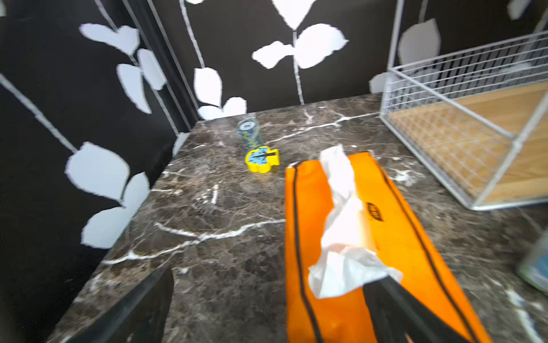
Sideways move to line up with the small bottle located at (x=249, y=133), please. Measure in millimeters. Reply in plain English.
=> I'd say 33 millimetres left.
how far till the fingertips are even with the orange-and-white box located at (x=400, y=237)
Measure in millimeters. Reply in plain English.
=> About 25 millimetres, forward only.
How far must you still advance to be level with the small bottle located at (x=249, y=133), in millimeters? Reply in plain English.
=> That'd be 244 millimetres.
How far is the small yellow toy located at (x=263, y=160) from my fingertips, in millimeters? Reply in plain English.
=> Something like 222 millimetres.
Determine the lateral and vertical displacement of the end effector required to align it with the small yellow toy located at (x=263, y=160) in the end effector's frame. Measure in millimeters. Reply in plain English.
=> Go 10 millimetres left and 44 millimetres down.
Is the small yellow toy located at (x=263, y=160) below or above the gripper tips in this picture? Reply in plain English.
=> In the picture, the small yellow toy located at (x=263, y=160) is above the gripper tips.
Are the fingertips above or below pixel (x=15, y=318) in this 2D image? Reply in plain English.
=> The fingertips appear above pixel (x=15, y=318) in the 2D image.
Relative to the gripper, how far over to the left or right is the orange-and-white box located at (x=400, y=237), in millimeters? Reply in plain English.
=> About 81 millimetres right, I think.
